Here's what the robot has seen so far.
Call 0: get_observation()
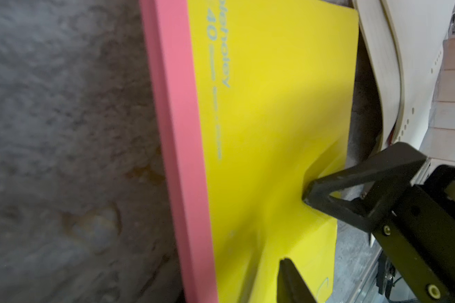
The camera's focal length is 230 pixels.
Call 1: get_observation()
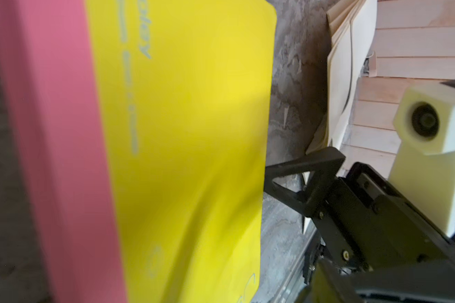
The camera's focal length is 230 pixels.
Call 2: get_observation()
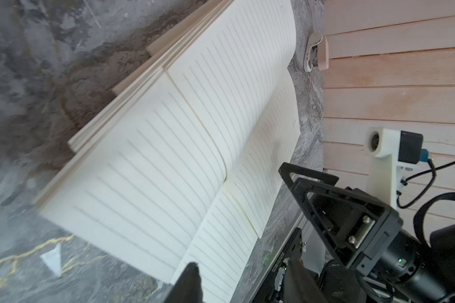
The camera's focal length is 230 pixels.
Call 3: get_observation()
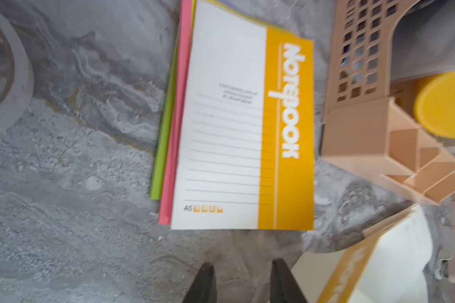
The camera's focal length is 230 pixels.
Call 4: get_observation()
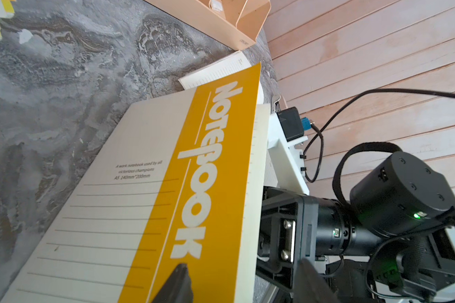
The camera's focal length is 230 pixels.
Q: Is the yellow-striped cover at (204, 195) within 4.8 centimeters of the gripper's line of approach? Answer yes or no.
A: Yes
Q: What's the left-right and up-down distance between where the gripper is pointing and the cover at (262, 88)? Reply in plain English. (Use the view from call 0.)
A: Along its own axes, the gripper should go toward the cover at (262, 88) by 0.8 centimeters right and 6.1 centimeters up.
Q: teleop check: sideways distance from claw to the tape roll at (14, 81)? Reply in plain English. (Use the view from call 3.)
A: Laterally, the tape roll at (14, 81) lies away from the gripper tips by 14.3 centimeters left.
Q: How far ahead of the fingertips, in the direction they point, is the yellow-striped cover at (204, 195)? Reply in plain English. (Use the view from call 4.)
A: In the gripper's forward direction, the gap from the tips to the yellow-striped cover at (204, 195) measures 3.9 centimeters.
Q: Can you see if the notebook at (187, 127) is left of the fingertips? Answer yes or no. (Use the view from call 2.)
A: Yes
